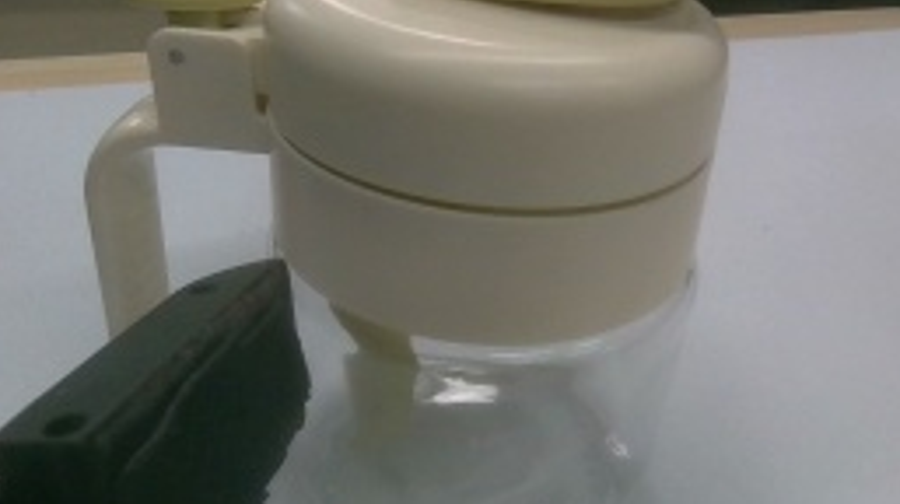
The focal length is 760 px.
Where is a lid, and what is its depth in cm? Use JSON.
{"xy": [474, 103], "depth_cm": 10.5}
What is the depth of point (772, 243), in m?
0.298
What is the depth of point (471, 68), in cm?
10.5
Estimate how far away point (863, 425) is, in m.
0.222
